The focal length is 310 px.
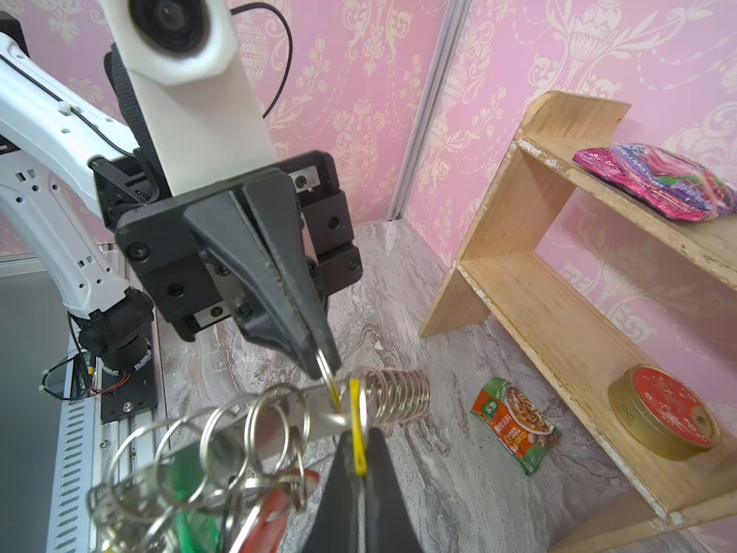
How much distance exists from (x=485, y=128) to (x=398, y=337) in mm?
514

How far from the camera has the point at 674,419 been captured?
14.67 inches

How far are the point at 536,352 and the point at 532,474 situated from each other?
0.244 metres

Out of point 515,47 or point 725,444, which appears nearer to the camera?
point 725,444

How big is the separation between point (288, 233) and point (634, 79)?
0.668 m

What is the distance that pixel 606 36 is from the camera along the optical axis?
52.7 centimetres

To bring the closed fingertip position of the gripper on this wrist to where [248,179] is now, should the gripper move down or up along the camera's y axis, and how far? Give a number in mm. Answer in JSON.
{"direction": "up", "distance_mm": 88}

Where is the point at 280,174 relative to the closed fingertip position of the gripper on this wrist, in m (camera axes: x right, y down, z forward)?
(-0.034, -0.089, 0.036)

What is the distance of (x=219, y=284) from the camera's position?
5.30 inches

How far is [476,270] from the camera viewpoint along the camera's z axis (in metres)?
0.558

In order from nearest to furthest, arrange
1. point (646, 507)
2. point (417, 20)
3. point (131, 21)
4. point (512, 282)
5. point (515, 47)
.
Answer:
point (131, 21)
point (646, 507)
point (512, 282)
point (515, 47)
point (417, 20)

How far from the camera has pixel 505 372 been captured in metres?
0.695

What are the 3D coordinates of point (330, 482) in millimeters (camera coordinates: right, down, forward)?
(-9, 44, 72)

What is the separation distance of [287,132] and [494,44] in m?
0.506

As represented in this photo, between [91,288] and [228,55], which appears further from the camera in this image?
[91,288]

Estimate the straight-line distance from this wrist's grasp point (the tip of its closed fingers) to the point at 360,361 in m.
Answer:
0.545

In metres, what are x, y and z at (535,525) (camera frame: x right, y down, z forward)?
(0.258, 0.363, 0.499)

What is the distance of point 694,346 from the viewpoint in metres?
0.508

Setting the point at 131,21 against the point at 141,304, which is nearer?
the point at 131,21

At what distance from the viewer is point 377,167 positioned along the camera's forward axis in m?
0.928

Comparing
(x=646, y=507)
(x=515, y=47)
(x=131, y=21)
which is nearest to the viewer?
(x=131, y=21)

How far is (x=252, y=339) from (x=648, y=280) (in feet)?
2.182

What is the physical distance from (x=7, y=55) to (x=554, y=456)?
2.895ft

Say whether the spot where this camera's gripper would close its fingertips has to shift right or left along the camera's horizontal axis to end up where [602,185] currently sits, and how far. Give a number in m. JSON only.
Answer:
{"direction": "right", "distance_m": 0.261}

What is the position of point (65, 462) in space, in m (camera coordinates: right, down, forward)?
(-0.410, 0.236, 0.414)

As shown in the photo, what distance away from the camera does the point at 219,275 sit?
132 mm

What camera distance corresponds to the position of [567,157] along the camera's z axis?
1.279ft
